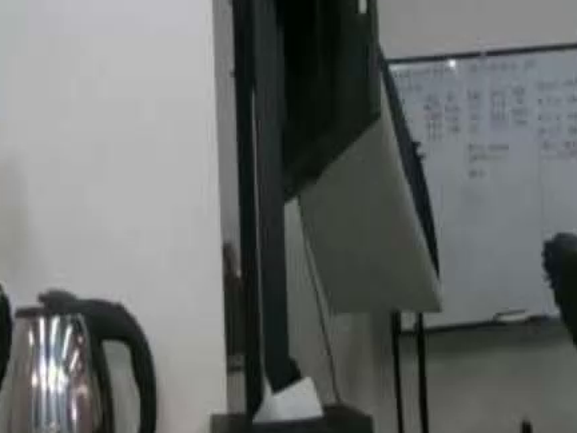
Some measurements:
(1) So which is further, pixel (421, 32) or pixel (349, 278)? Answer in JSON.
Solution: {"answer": "pixel (421, 32)"}
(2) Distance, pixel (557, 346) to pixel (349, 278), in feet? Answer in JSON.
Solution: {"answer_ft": 4.8}
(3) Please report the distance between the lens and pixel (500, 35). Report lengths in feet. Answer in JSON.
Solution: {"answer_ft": 10.3}
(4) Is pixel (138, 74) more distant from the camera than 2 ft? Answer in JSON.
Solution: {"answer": true}
